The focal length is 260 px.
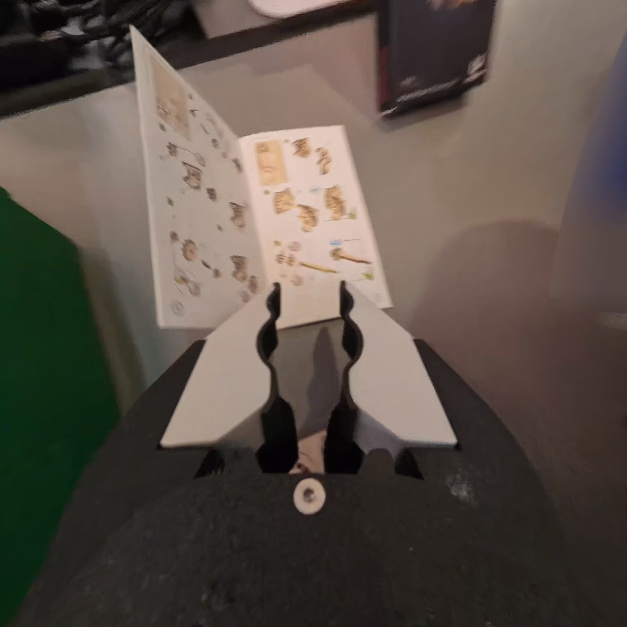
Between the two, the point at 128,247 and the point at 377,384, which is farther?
the point at 128,247

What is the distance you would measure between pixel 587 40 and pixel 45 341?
0.526 m

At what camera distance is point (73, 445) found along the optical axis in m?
0.131

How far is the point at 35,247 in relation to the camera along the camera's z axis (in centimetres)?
15.5

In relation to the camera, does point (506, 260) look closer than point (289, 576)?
No

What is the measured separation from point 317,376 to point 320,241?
103 mm

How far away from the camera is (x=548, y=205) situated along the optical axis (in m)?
0.226

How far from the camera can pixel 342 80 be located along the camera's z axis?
0.787 feet

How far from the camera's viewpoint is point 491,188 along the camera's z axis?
0.742 feet

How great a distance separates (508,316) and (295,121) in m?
0.239

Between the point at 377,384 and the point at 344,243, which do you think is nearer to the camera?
the point at 377,384

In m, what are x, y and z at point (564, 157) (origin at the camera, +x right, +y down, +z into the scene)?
(0.226, -0.140, 0.237)

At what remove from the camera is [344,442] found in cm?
17.8

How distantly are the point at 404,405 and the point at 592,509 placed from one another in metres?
0.227

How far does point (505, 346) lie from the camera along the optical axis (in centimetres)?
19.9

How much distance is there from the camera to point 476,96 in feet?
0.805

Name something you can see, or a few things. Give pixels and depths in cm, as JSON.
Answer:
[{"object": "green bin", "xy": [40, 339], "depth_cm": 13.4}, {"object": "open instruction booklet", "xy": [271, 217], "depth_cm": 20.7}]

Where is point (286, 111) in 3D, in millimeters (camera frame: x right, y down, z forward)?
(-24, -177, 230)
